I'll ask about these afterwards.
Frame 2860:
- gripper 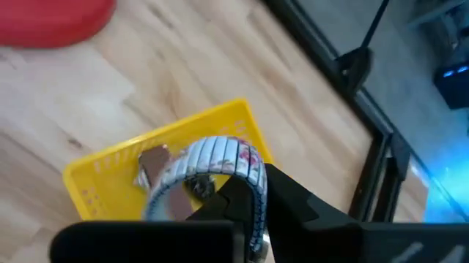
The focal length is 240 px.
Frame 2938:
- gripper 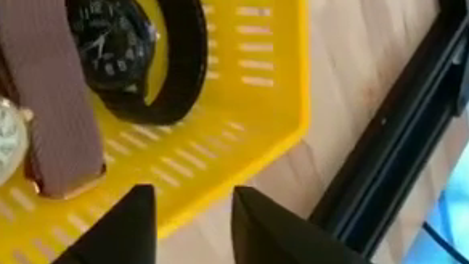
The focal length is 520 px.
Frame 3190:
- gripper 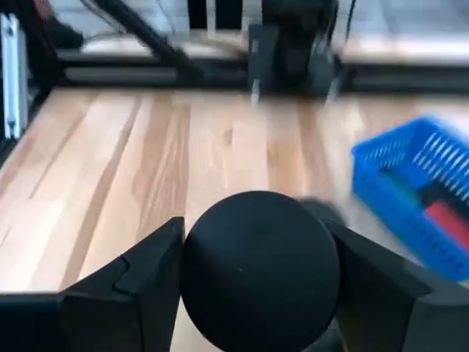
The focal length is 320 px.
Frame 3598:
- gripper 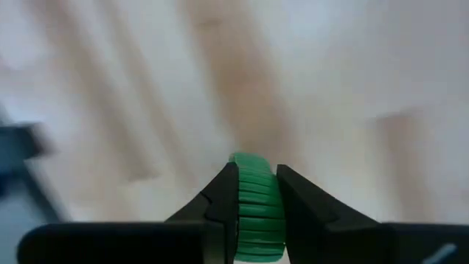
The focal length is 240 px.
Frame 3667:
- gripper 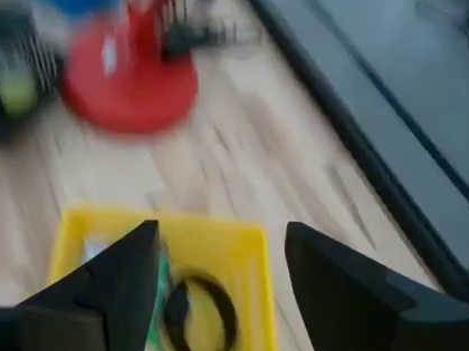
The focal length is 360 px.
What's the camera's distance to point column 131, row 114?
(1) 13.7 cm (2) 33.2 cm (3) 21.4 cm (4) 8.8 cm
2
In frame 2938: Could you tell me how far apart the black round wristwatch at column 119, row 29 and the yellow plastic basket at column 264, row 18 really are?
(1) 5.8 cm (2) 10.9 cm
1
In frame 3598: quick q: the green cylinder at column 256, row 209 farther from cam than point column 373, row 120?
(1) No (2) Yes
1
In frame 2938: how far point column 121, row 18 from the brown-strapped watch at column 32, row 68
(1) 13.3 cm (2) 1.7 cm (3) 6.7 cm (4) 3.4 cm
4
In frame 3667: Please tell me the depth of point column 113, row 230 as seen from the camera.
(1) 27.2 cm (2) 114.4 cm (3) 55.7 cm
1
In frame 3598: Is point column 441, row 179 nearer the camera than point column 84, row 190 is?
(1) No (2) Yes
2
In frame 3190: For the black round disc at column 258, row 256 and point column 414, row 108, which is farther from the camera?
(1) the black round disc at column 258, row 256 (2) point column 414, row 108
2
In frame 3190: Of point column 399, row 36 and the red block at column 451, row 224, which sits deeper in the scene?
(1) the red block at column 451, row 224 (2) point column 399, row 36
2
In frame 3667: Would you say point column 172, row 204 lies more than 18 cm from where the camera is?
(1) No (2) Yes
2
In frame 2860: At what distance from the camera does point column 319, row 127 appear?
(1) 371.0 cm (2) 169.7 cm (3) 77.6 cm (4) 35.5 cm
4
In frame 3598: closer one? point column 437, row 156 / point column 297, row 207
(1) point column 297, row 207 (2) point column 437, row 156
1
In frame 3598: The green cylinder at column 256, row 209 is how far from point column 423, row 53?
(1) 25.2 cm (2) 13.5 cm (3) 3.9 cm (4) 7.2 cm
2
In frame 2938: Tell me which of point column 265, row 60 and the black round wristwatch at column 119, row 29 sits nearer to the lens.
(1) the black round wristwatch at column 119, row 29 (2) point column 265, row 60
1
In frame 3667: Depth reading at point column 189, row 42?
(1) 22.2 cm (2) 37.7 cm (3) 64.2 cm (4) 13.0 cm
2
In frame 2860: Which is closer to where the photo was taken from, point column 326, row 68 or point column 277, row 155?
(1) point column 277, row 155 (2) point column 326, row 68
1
